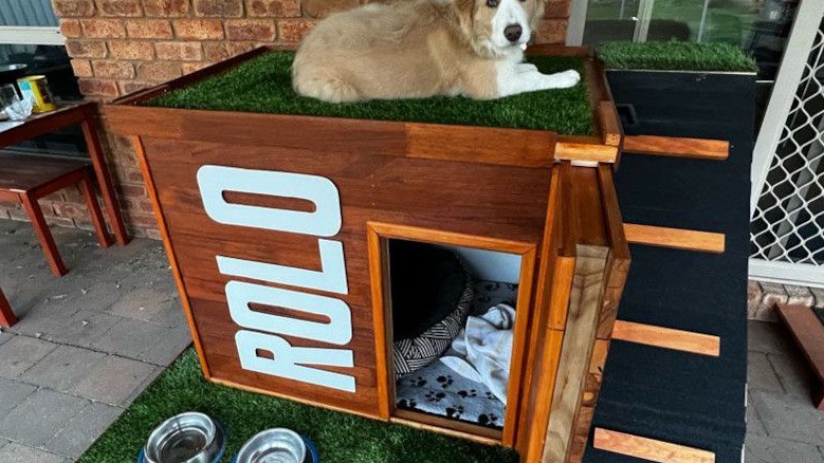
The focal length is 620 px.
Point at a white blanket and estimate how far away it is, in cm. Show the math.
Position in the image: (484, 349)
Edges: (478, 378), (495, 304)
Size in pixels = sqrt((495 - 478)^2 + (378 - 304)^2) = 76 px
Physical size: about 20.8 cm
Distance = focal length * physical size / size in pixels = 620 * 20.8 / 76 = 169.7 cm
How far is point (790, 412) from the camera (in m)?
1.638
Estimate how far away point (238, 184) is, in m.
1.296
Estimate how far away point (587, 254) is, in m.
0.792
